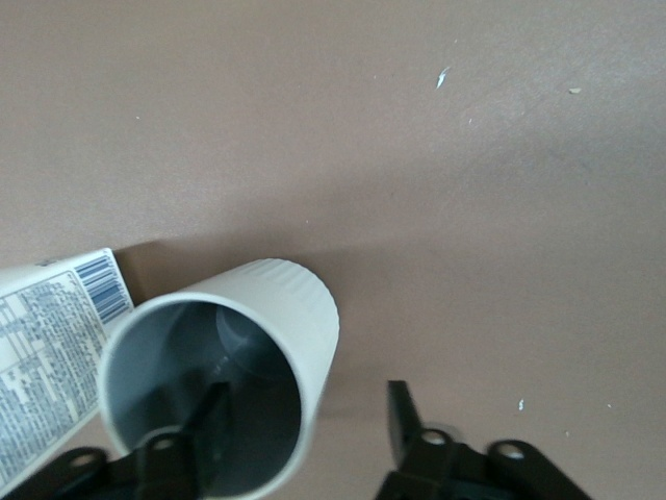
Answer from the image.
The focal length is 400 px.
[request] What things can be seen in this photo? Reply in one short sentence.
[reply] There is a white cup, a white printed package with a barcode, two black gripper fingers and a brownish surface with a few small white scraps.
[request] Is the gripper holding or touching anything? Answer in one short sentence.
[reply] One gripper finger reaches into the opening of the white cup, but the cup doesn't look gripped between the fingers.
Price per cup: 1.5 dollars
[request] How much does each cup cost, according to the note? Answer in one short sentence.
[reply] Each cup costs 1.5 dollars.
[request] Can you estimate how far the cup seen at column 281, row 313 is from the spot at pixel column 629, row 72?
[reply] Approximately 19.7 cm.
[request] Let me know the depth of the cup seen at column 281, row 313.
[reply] About 15.9 cm.
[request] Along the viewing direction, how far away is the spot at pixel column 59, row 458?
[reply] Looks like 10.4 cm.
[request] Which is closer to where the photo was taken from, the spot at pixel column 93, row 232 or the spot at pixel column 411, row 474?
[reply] The spot at pixel column 411, row 474 is closer.
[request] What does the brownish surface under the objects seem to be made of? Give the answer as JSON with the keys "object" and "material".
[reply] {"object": "brownish surface", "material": "possibly paper or cardboard"}
